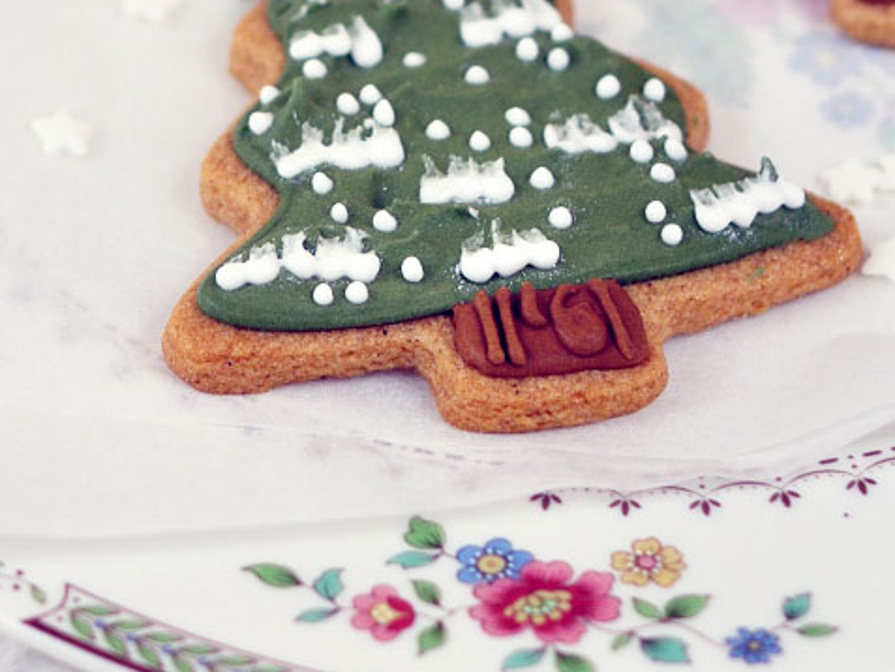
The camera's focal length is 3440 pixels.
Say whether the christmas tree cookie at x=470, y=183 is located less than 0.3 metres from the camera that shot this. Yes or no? no
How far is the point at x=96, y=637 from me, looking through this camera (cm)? 35.8
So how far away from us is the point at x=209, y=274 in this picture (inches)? 15.1
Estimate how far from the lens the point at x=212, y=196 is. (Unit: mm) 397
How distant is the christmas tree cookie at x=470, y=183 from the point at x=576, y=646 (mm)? 58
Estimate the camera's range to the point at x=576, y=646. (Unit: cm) 35.8
